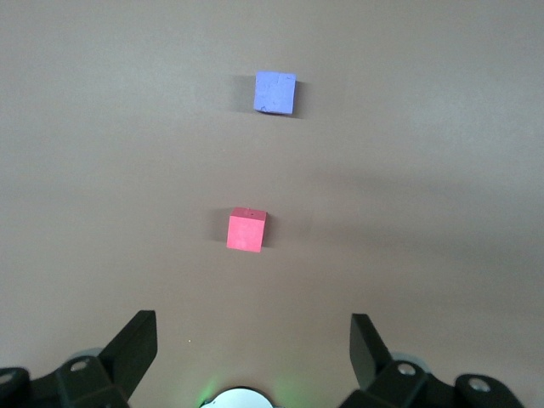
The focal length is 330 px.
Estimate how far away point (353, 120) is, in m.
0.576
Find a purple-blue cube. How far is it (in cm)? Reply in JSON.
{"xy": [274, 87], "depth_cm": 51.1}
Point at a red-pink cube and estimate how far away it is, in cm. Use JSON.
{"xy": [246, 223], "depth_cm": 56.6}
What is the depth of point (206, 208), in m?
0.621
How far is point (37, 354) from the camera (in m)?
0.708
